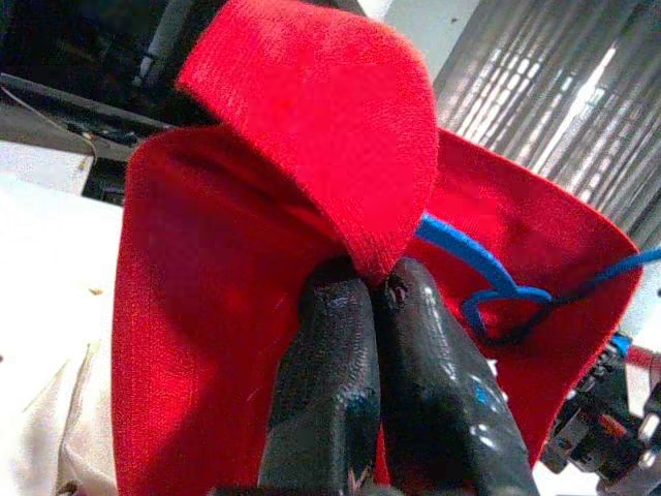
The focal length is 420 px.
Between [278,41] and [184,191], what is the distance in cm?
3.9

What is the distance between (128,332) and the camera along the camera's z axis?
0.092 m

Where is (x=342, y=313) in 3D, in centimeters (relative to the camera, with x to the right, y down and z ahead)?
(0.1, 1.0, 6.7)

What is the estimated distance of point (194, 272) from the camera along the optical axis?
0.098 m

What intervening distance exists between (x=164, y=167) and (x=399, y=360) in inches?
2.57

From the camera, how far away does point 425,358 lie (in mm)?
63

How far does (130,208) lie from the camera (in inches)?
3.67

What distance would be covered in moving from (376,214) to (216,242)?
41 millimetres

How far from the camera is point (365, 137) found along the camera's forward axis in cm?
8.1

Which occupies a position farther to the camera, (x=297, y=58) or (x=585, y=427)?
(x=585, y=427)

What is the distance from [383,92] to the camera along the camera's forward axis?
3.23 inches

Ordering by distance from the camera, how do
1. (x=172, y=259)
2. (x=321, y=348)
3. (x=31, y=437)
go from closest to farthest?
(x=321, y=348) → (x=172, y=259) → (x=31, y=437)

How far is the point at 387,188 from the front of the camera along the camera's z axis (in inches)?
3.17

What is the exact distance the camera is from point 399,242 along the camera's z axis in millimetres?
82

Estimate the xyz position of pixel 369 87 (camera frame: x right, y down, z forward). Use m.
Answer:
(0.007, -0.031, 0.082)

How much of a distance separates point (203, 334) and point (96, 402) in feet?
0.632

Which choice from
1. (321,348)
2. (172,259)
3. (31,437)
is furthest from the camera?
(31,437)

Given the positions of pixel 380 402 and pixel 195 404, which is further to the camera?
pixel 195 404

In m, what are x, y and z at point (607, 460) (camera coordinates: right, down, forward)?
(0.169, 0.131, 0.261)

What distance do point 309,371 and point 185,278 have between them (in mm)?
49

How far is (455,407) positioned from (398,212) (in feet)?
0.123

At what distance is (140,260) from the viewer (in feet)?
0.307

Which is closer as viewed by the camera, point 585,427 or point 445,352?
point 445,352
